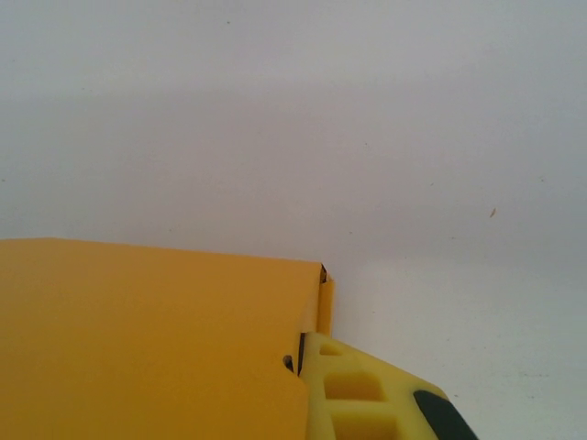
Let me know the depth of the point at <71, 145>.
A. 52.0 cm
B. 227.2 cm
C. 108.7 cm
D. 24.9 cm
D
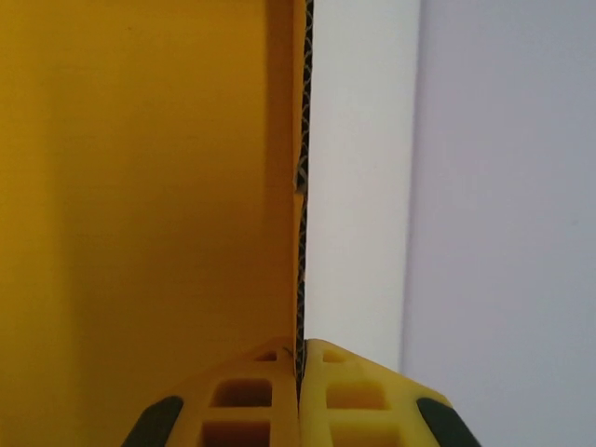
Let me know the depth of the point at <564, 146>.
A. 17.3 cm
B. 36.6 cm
B
